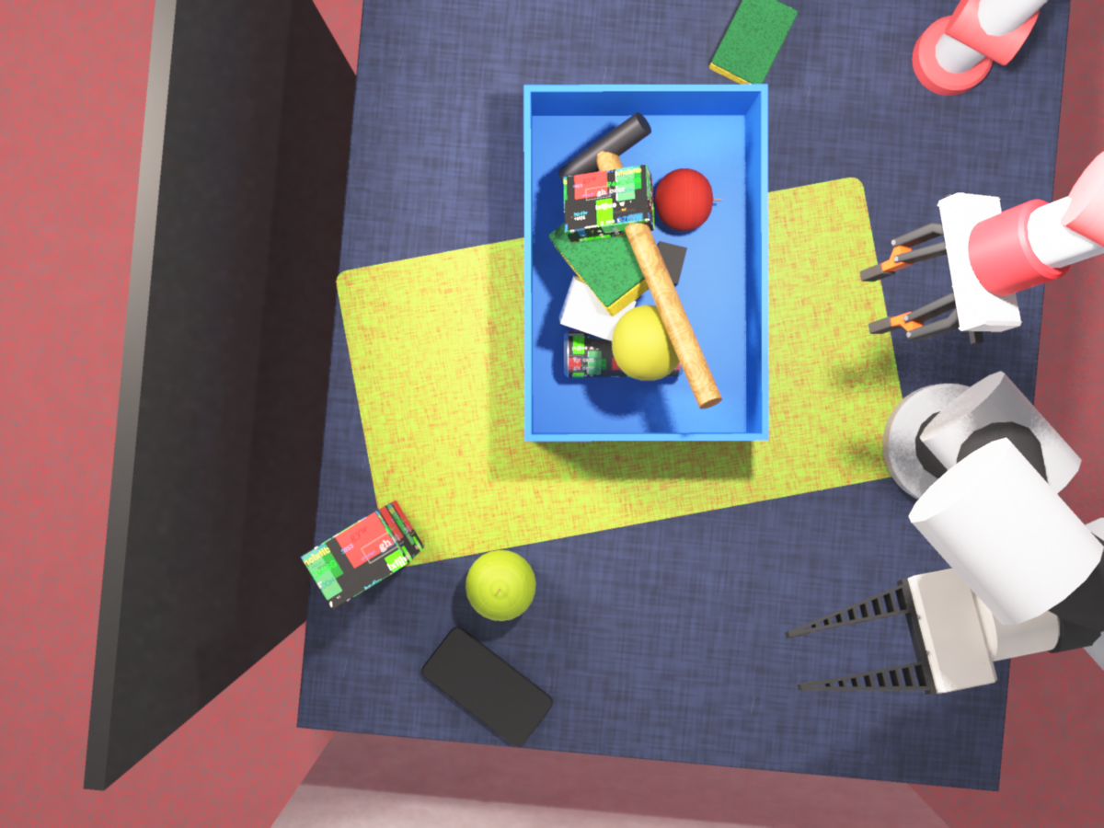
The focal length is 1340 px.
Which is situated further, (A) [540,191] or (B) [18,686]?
(B) [18,686]

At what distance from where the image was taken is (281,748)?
94.82 inches

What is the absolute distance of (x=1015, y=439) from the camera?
124.4 centimetres

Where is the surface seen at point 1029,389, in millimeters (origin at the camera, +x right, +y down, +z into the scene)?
(553, -28, 1550)

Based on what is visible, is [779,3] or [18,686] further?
[18,686]

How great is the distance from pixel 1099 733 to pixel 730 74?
4.986 ft

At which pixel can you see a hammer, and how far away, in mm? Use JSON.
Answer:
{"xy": [651, 258], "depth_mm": 1393}

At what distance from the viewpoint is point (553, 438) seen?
1429 millimetres

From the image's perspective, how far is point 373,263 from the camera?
1.55 meters

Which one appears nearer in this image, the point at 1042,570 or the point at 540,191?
the point at 1042,570

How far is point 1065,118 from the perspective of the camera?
240.9cm

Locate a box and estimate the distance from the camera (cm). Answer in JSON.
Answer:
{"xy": [607, 202], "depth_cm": 141.9}

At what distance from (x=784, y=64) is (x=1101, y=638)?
0.72 metres

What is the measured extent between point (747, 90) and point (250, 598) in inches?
38.31

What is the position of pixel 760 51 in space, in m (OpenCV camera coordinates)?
(0.237, -0.412, 1.522)

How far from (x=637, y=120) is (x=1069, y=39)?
135.2cm

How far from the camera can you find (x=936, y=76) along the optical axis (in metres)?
1.51

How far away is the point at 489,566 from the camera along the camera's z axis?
4.875 ft

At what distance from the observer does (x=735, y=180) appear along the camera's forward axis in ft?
5.07
